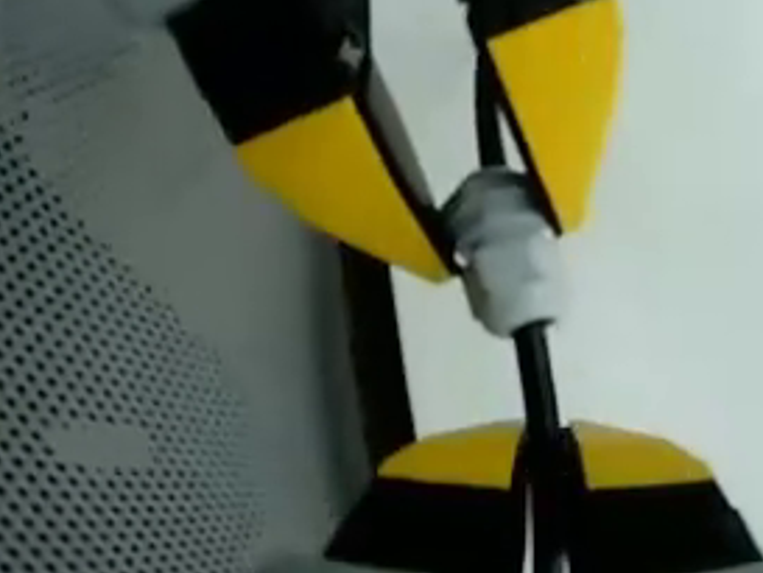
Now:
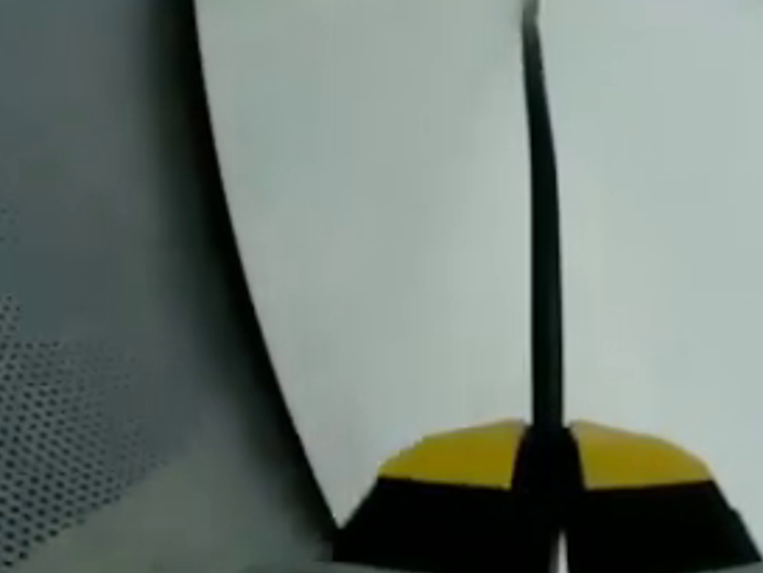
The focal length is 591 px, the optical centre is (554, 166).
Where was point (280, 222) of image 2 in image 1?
hidden
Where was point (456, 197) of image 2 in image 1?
hidden
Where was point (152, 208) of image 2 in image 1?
[310, 455]
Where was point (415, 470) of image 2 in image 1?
on the gripper
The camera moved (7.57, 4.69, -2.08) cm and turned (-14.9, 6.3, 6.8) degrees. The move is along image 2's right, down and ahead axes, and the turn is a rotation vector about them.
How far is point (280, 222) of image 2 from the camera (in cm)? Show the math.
In image 1: hidden, so can't triangulate
Depth by eye ≈ 22.6 cm
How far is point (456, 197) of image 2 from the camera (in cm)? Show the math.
In image 1: hidden, so can't triangulate
Depth by eye ≈ 25.1 cm
